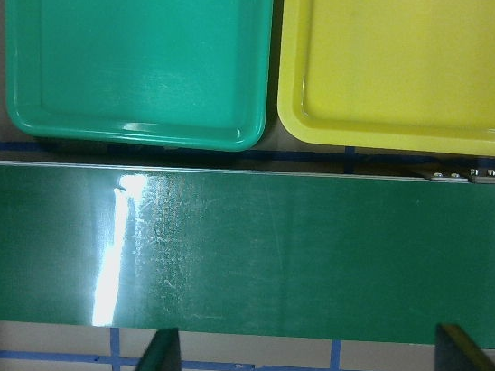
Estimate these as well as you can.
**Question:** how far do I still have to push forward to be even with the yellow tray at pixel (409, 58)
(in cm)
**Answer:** 26.4 cm

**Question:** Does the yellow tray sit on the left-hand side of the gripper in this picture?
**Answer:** no

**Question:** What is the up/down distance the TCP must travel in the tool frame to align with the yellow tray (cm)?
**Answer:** 15.1 cm up

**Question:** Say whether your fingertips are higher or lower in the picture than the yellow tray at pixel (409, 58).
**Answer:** lower

